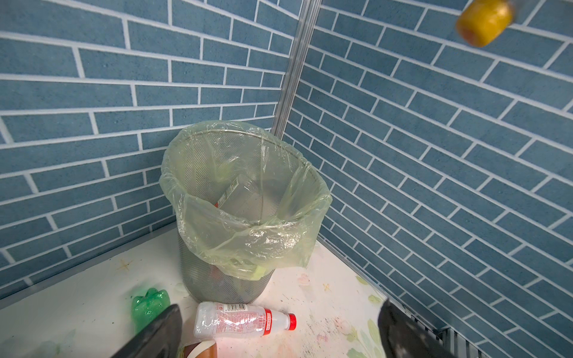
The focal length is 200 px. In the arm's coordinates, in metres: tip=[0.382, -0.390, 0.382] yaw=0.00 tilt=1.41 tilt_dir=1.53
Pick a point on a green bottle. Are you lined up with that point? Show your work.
Green bottle: pixel (148, 305)
Spot straight below the gripper: below the picture
Gap right in the picture ≈ -0.148 m
Gap up in the picture ≈ 0.141 m
Picture right, in the arm's axes = (cos(yaw), sin(yaw)) = (cos(0.00), sin(0.00)) = (1.000, 0.000)
Picture up, in the arm's axes = (-sin(yaw), cos(yaw)) = (0.000, 1.000)
Move = gap right · picture right + gap up · picture up = -0.148 · (1.000, 0.000) + 0.141 · (0.000, 1.000) = (-0.148, 0.141) m
Target = tip + move = (0.382, -0.390) + (-0.148, 0.141) = (0.234, -0.249) m
Length of the move = √((-0.148)² + 0.141²) = 0.204 m
Lined up (within 0.02 m)? 0.204 ≥ 0.02, so no
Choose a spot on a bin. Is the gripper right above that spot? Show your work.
Bin: pixel (254, 248)
Spot straight below the gripper: below the picture
Gap right in the picture ≈ -0.001 m
Gap up in the picture ≈ 0.111 m
Picture right, in the arm's axes = (cos(yaw), sin(yaw)) = (cos(0.00), sin(0.00)) = (1.000, 0.000)
Picture up, in the arm's axes = (-sin(yaw), cos(yaw)) = (0.000, 1.000)
Move = gap right · picture right + gap up · picture up = -0.001 · (1.000, 0.000) + 0.111 · (0.000, 1.000) = (-0.001, 0.111) m
Target = tip + move = (0.382, -0.390) + (-0.001, 0.111) = (0.381, -0.279) m
Length of the move = √((-0.001)² + 0.111²) = 0.111 m
Lined up (within 0.02 m)? 0.111 ≥ 0.02, so no
